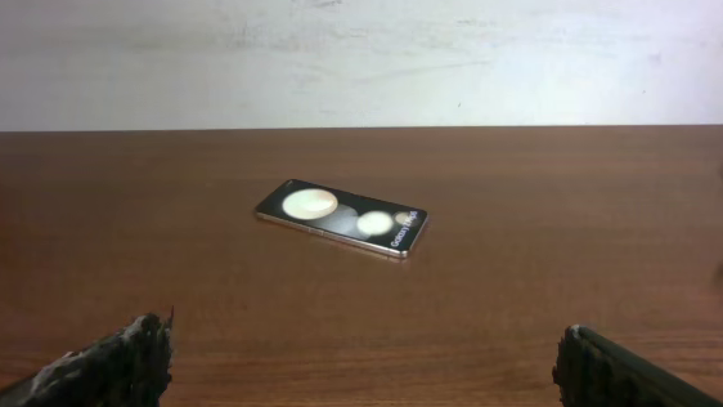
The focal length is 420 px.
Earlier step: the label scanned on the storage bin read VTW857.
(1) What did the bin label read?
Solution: VTW857
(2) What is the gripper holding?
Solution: The gripper isn't holding anything.
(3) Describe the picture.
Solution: A flat, dark rectangular item with pale round shapes and white lettering lies on a brown wooden surface in front of a whitish wall, with two dark gripper fingers at the lower corners.
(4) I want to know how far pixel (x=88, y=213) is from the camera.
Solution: 453 mm
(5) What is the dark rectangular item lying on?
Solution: A brown wooden surface
